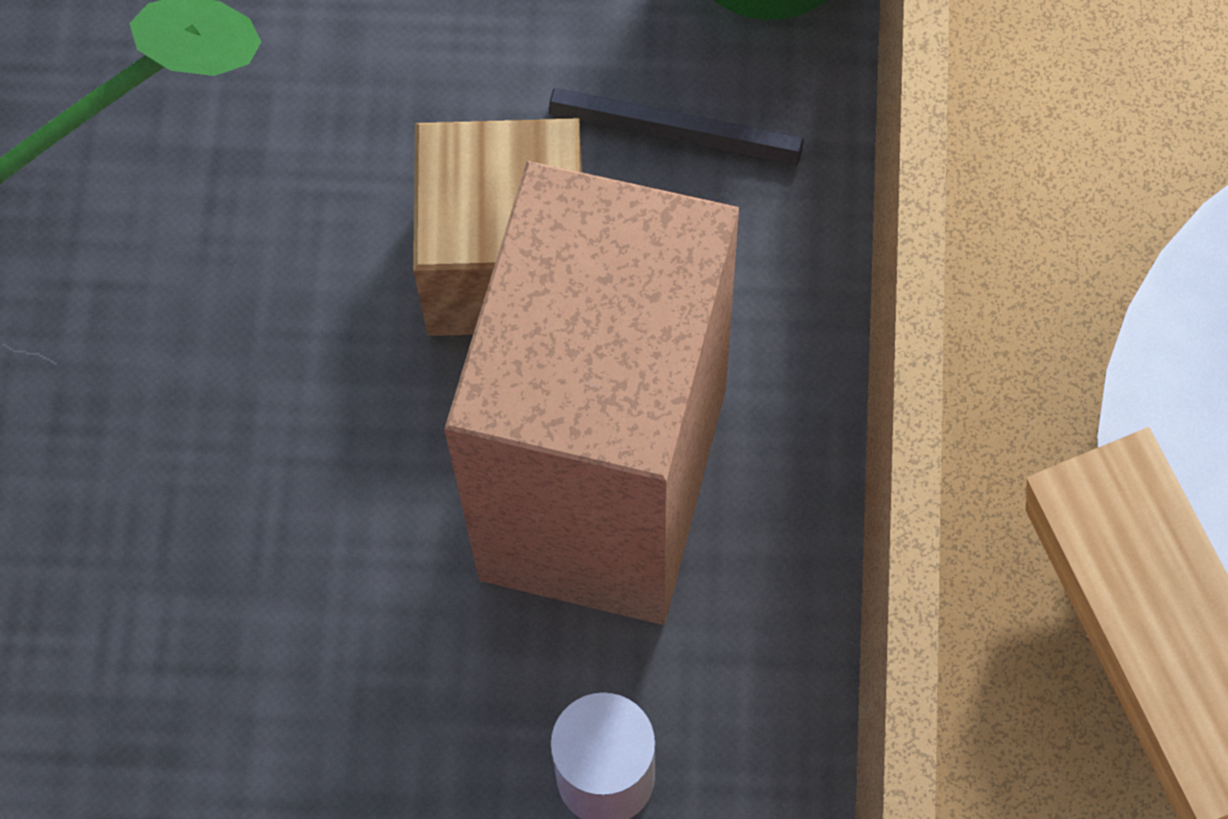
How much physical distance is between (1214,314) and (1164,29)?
0.297 ft

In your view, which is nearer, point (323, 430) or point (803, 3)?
point (323, 430)

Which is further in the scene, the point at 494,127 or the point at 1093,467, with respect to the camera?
the point at 494,127

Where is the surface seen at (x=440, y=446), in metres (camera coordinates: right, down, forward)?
(-0.043, 0.009, 0.568)

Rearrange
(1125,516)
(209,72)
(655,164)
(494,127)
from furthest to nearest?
(655,164)
(494,127)
(1125,516)
(209,72)

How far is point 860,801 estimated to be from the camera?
0.52 m

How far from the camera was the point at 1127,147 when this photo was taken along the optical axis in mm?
592

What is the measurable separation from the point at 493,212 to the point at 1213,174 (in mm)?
187

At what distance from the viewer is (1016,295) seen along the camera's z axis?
1.893 feet

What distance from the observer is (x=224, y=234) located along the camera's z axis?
0.59 meters

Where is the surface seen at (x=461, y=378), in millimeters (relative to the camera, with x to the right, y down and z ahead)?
(-31, -6, 467)

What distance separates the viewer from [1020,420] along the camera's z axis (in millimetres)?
564

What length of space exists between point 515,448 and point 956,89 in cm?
19.7

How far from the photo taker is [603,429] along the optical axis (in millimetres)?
462

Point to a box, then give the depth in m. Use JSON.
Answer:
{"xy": [594, 389], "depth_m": 0.465}

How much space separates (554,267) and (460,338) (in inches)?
4.22

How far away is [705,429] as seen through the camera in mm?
533

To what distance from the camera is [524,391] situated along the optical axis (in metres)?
0.47
